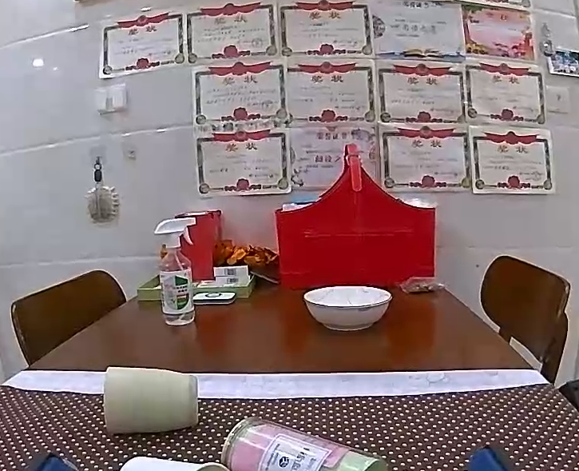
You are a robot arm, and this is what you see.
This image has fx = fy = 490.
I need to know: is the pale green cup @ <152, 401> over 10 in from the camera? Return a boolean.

true

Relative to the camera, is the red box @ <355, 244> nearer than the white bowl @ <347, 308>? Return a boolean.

false

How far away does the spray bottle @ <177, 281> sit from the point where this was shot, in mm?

986 mm

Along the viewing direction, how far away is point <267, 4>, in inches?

55.4 in

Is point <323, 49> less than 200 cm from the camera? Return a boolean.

true

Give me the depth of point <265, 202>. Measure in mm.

1474 mm

